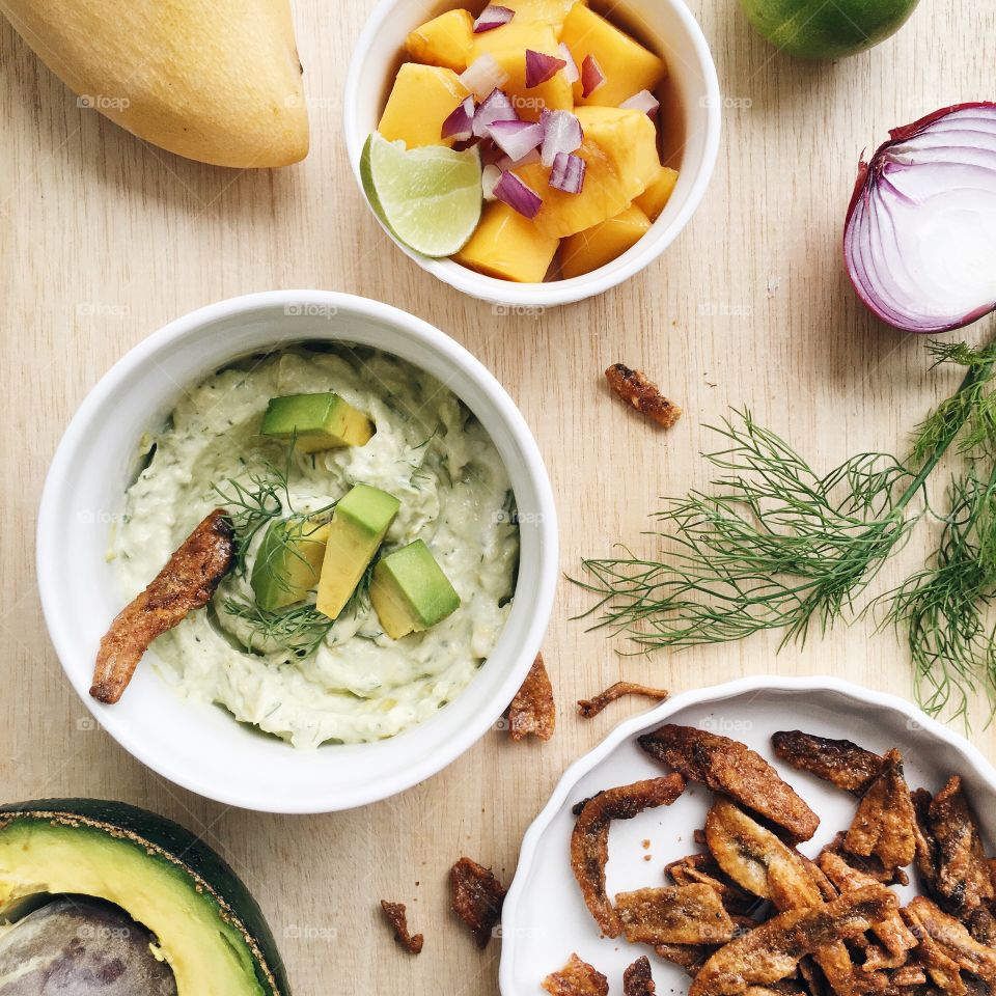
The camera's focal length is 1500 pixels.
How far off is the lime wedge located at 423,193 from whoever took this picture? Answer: ~0.427 m.
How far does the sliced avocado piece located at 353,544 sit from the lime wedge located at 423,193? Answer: ~0.103 m.
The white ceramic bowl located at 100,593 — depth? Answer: ~0.412 m.
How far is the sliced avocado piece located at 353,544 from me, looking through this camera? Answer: ~0.405 m.
